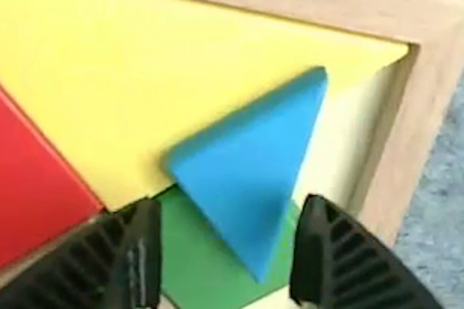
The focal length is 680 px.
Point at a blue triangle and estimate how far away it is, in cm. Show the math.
Pixel: (239, 166)
Endpoints: (184, 141), (296, 177)
Apparent size = sqrt((296 - 184)**2 + (177 - 141)**2) = 118 px
Physical size ~ 2.4 cm
Distance = focal length * physical size / apparent size = 680 * 2.4 / 118 = 13.8 cm
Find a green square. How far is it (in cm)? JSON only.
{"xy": [209, 283], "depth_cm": 15.7}
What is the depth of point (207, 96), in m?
0.14
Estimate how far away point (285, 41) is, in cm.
13.2
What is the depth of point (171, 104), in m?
0.14
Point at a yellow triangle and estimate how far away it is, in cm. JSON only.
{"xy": [120, 70], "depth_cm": 13.5}
